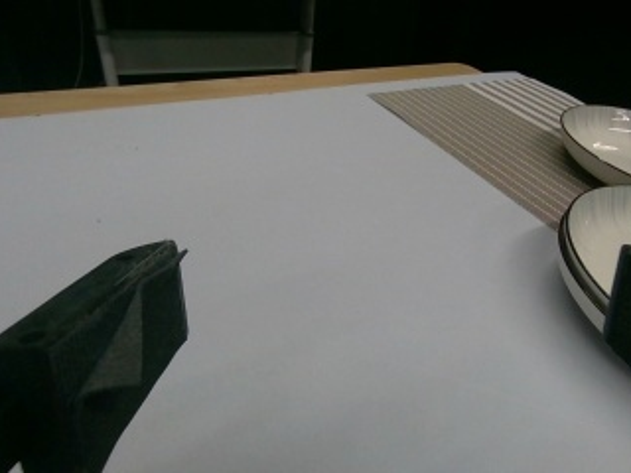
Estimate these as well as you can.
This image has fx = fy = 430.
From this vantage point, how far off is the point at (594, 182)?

36.7 centimetres

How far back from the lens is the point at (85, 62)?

147.5 centimetres

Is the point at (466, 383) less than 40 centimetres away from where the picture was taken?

yes

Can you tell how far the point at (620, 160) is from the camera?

40.9 centimetres

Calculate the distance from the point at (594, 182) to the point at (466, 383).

27.5 centimetres

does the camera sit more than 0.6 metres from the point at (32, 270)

no

